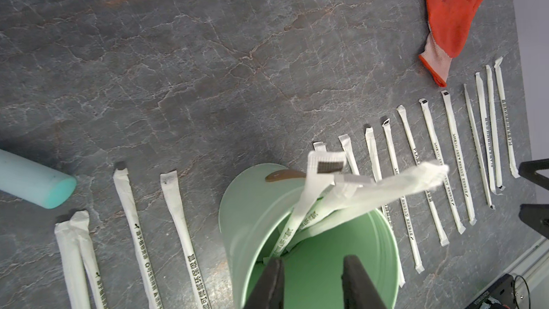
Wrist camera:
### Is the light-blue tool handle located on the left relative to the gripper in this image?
yep

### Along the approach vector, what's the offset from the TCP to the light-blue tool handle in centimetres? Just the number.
7.8

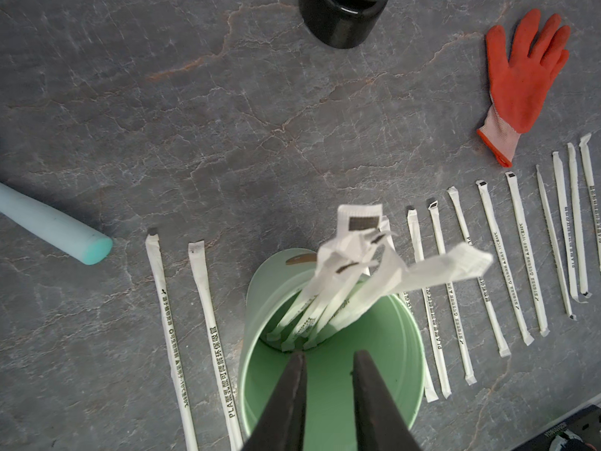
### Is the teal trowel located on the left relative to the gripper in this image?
yep

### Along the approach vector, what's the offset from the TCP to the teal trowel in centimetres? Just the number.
11.3

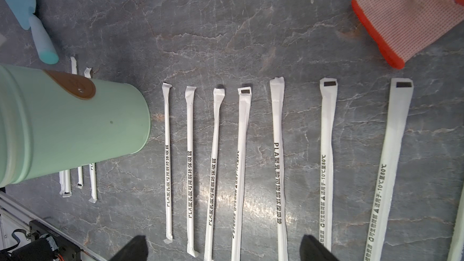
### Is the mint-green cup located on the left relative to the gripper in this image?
yep

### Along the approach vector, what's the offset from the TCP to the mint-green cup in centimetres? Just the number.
7.9

